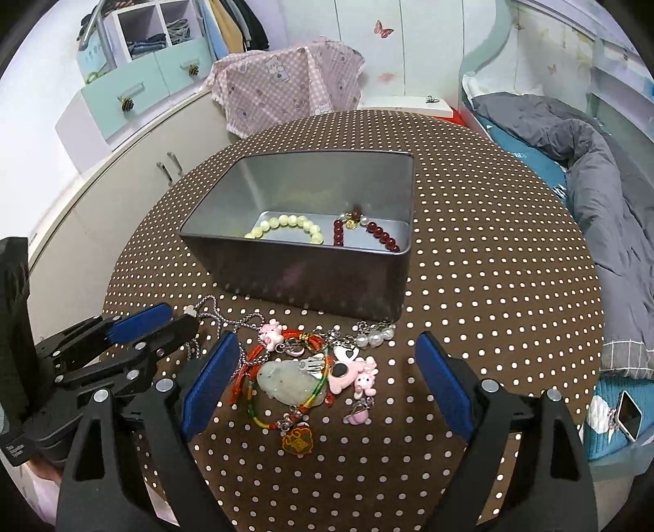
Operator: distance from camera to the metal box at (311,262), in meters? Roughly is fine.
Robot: 0.12 meters
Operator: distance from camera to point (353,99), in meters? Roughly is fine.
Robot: 1.18 meters
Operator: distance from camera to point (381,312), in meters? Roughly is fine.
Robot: 0.15 meters
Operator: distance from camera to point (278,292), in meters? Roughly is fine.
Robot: 0.16 meters
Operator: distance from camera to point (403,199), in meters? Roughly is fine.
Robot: 0.19 meters
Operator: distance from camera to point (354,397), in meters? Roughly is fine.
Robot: 0.13 meters
